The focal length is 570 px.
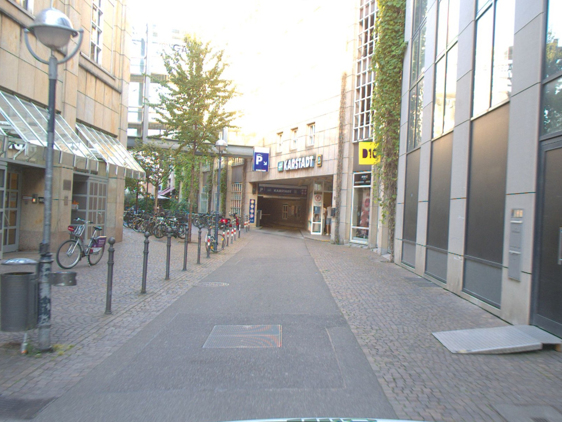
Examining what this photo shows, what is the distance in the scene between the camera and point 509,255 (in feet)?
26.7

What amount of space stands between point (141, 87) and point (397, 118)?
83.1ft

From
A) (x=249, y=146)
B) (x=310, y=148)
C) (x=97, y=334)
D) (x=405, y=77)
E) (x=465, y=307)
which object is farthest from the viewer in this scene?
(x=249, y=146)

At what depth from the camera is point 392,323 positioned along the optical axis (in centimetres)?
781

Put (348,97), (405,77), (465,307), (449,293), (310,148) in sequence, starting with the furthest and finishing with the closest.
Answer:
(310,148)
(348,97)
(405,77)
(449,293)
(465,307)

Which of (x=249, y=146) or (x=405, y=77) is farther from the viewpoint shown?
(x=249, y=146)

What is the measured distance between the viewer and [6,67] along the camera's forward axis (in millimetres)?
13362

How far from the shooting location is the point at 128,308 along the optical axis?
885cm

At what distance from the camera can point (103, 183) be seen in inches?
831

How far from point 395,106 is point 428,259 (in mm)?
6103

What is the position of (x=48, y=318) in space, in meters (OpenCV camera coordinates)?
(-2.49, 1.10, 6.19)

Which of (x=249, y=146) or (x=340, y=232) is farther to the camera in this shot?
(x=249, y=146)

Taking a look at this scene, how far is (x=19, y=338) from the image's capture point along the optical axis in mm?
6675

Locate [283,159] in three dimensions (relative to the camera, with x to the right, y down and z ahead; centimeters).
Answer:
(16, -302, 3482)

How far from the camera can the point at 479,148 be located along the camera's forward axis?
975cm

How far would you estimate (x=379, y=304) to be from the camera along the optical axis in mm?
9444

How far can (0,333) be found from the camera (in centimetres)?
681

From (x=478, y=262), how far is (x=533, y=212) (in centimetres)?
242

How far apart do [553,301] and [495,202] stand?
2.52 meters

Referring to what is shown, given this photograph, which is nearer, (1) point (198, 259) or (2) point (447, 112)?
(2) point (447, 112)

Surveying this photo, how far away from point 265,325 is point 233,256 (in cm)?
1214

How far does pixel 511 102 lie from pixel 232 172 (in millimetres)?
38685

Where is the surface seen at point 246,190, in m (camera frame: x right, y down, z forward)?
(-2.54, -1.42, 41.65)
